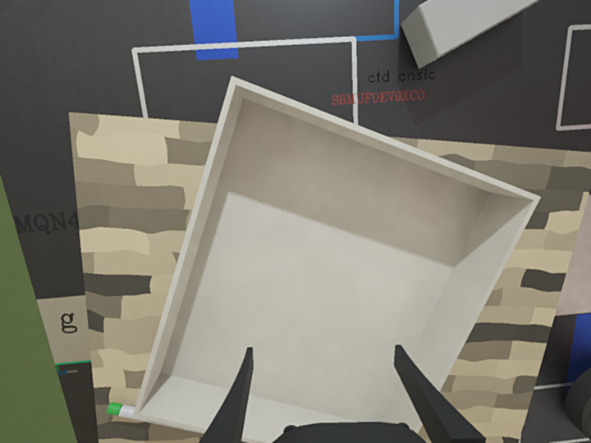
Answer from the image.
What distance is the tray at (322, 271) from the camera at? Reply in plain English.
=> The tray at (322, 271) appears at a camera distance of 10.2 in.
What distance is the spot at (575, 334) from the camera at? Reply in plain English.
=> The spot at (575, 334) appears at a camera distance of 11.6 in.
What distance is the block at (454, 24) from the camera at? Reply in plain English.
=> The block at (454, 24) appears at a camera distance of 7.8 in.
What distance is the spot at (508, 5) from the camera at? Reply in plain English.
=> The spot at (508, 5) appears at a camera distance of 7.8 in.
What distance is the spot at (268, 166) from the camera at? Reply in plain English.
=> The spot at (268, 166) appears at a camera distance of 9.3 in.
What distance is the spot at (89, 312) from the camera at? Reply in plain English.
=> The spot at (89, 312) appears at a camera distance of 10.1 in.
